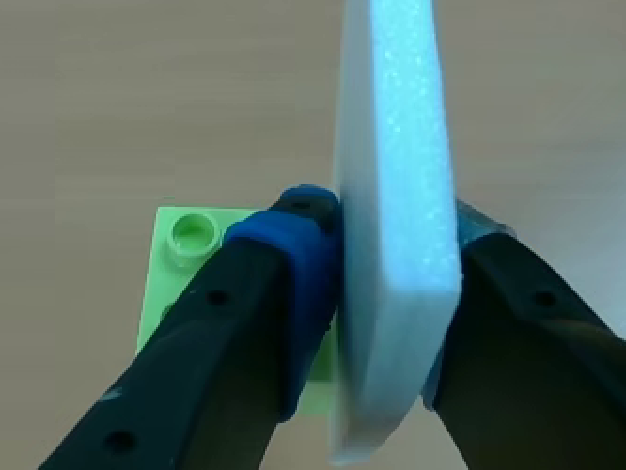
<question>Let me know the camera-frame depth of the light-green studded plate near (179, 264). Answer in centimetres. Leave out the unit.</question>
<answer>12.4</answer>
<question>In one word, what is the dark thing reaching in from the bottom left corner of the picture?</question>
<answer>Gripper</answer>
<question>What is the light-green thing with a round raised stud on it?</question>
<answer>It looks like a toy building brick or plate.</answer>
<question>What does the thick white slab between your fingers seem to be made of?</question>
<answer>White foam</answer>
